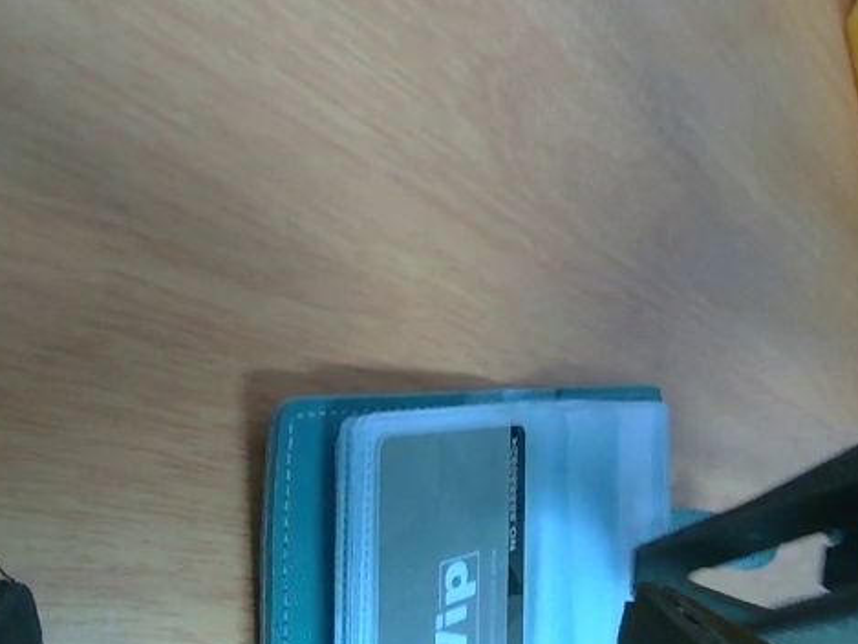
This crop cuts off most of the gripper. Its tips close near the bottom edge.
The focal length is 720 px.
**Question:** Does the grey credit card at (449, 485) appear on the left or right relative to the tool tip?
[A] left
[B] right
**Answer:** [B]

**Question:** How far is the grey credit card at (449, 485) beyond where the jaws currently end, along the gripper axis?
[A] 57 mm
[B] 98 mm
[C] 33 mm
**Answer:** [A]

